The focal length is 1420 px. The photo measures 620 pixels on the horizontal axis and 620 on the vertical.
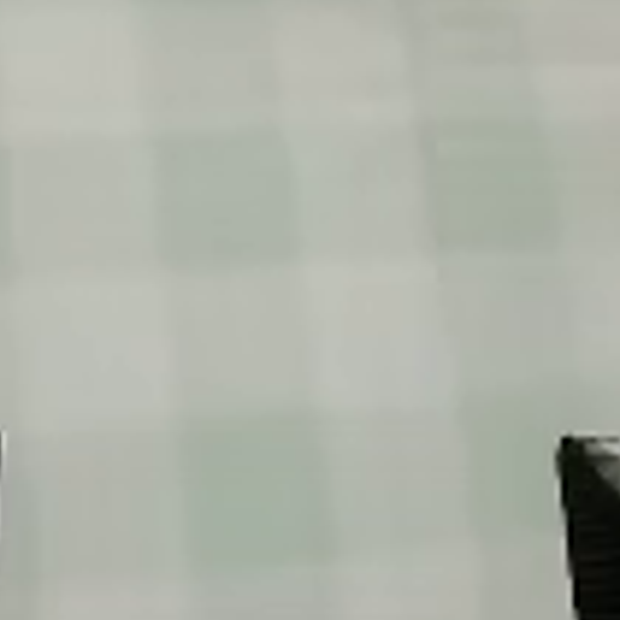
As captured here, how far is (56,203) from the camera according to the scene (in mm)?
383

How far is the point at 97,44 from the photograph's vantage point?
39.6 cm

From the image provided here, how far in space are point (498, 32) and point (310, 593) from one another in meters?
0.175

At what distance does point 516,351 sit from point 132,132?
0.123 metres

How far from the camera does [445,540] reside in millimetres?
382

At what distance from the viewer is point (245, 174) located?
1.300ft

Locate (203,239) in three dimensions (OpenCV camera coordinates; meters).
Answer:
(-0.029, -0.019, 0.389)

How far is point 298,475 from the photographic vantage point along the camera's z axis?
0.378 metres

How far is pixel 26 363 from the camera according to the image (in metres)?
0.371

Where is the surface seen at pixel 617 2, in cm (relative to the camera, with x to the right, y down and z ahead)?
(9.4, -9.5, 43.4)

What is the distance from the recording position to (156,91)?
0.397 metres

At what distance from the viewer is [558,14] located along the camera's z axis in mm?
429

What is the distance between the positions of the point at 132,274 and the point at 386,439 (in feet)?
0.269

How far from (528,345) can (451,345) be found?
0.88 inches

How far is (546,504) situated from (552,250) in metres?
0.073

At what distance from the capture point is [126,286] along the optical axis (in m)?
0.381

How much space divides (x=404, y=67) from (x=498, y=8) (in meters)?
0.037

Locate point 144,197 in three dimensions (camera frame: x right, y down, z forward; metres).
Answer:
(-0.045, -0.031, 0.388)
